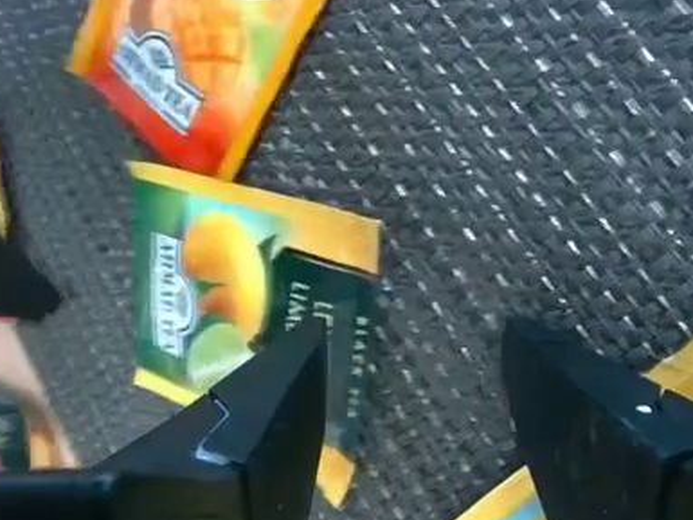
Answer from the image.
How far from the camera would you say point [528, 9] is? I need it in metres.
Depth: 0.099 metres.
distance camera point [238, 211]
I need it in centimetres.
Maybe 13.9 centimetres.
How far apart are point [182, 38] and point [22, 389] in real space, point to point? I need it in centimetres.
They're about 14.1 centimetres apart.
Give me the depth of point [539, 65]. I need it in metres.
About 0.099 metres from the camera.
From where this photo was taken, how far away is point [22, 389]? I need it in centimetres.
Its depth is about 21.0 centimetres.
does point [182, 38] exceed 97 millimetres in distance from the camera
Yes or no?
yes
